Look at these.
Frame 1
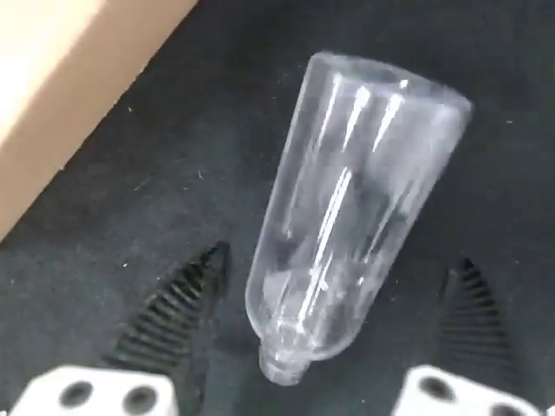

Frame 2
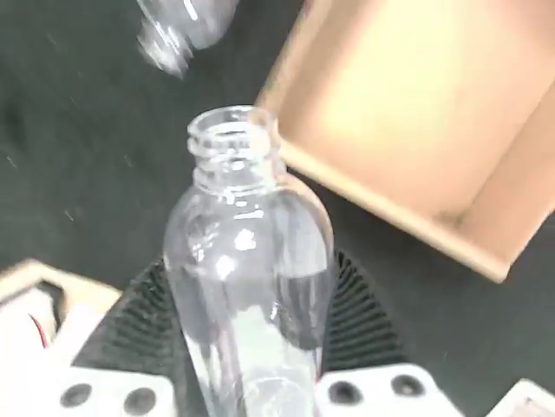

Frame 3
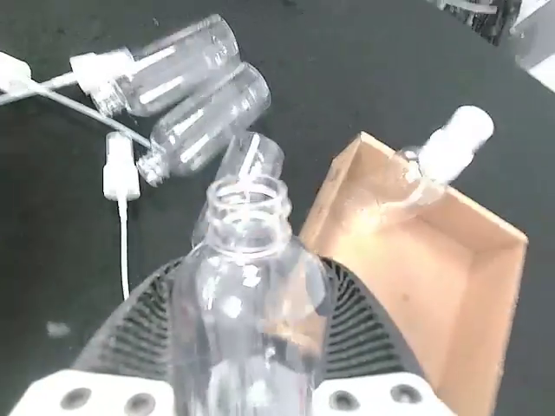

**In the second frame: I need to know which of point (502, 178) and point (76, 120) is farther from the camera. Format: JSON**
{"estimate": "point (502, 178)"}

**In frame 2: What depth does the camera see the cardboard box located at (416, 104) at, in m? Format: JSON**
{"estimate_m": 0.231}

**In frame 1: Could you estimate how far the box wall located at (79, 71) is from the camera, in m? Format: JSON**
{"estimate_m": 0.103}

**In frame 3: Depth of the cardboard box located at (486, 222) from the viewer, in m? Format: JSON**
{"estimate_m": 0.304}

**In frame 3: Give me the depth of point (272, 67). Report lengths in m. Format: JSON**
{"estimate_m": 0.333}

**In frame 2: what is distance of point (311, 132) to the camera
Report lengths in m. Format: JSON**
{"estimate_m": 0.224}

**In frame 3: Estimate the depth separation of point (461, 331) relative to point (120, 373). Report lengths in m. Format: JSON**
{"estimate_m": 0.223}

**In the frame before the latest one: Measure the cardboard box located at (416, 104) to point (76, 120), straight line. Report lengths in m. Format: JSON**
{"estimate_m": 0.188}

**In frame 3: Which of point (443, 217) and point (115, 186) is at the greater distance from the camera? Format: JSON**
{"estimate": "point (443, 217)"}

